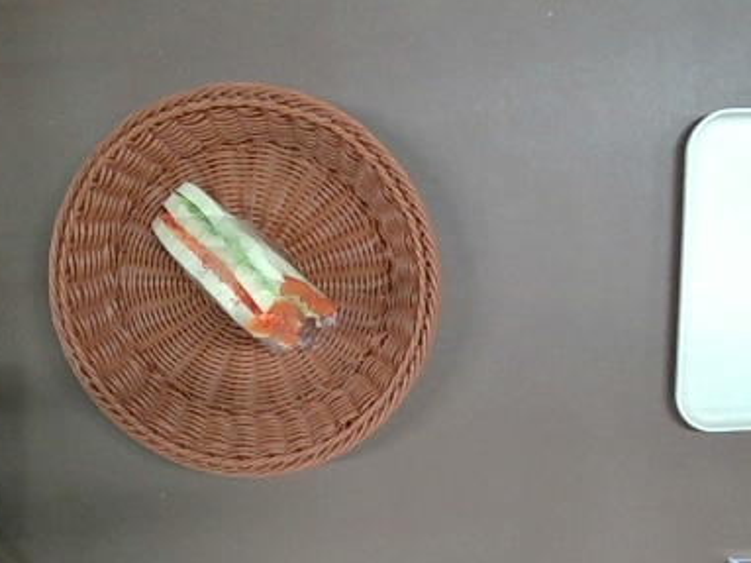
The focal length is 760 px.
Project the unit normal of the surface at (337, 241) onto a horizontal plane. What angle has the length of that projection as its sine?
Approximately 3 degrees.
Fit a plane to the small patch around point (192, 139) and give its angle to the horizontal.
Approximately 53 degrees.
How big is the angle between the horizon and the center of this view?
Approximately 85 degrees.
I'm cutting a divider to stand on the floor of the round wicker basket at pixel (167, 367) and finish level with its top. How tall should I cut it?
Approximately 42 mm.
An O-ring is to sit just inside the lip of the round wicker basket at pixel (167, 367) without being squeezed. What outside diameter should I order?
Approximately 274 mm.
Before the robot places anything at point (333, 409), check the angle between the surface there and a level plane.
Approximately 50 degrees.
